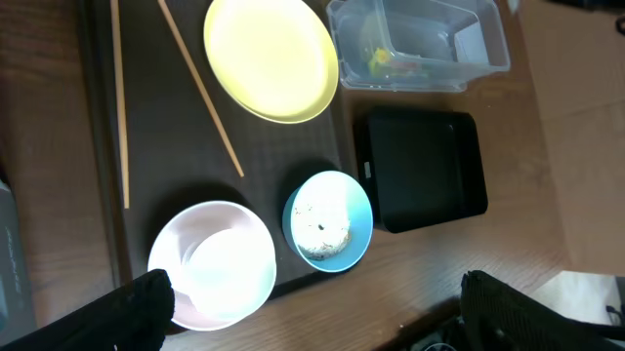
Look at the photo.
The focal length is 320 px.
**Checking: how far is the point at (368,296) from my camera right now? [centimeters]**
roughly 45.3 centimeters

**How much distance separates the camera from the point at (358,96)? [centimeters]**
roughly 49.0 centimeters

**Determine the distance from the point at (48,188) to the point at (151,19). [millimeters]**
roughly 201 millimeters

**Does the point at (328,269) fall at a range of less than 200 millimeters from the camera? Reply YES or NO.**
NO

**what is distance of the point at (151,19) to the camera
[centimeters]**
roughly 34.0 centimeters

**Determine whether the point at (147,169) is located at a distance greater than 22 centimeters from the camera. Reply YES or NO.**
YES

